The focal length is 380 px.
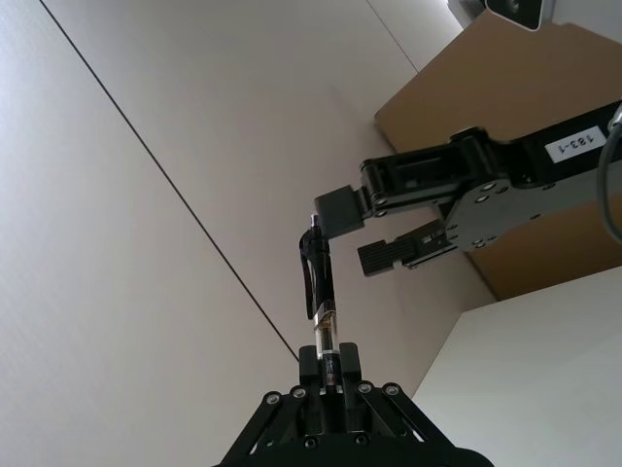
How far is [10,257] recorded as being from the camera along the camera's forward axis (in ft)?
1.476

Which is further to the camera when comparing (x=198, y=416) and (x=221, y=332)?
(x=221, y=332)

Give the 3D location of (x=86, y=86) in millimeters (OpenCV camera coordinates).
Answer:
(-351, -220, 589)

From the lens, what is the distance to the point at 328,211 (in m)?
0.167

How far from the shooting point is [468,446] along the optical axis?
1.693 ft

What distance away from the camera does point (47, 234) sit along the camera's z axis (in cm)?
48.2

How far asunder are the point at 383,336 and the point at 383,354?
35mm

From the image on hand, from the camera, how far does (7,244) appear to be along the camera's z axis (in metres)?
0.454

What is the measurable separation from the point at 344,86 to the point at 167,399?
782 mm

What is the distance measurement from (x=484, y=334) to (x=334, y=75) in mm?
677

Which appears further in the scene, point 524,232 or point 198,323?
point 524,232

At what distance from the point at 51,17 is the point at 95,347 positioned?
1.693 feet

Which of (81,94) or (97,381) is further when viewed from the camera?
(81,94)

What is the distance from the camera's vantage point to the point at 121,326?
48.7 centimetres

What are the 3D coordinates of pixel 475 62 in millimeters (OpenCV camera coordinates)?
(335, -338, 779)

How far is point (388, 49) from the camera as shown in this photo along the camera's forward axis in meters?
1.119

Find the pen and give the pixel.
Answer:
[319,293]

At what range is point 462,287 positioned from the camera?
0.932m
